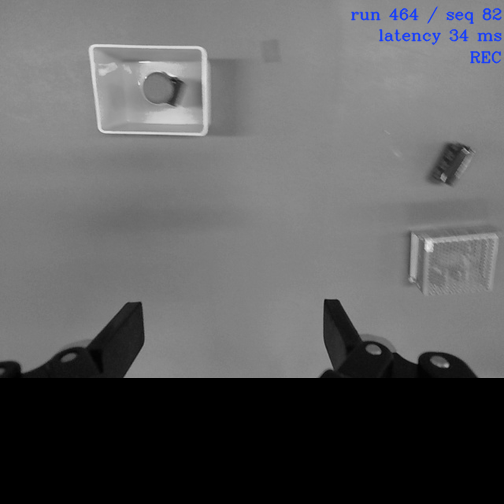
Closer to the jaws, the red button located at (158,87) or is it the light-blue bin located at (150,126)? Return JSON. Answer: {"answer": "red button"}
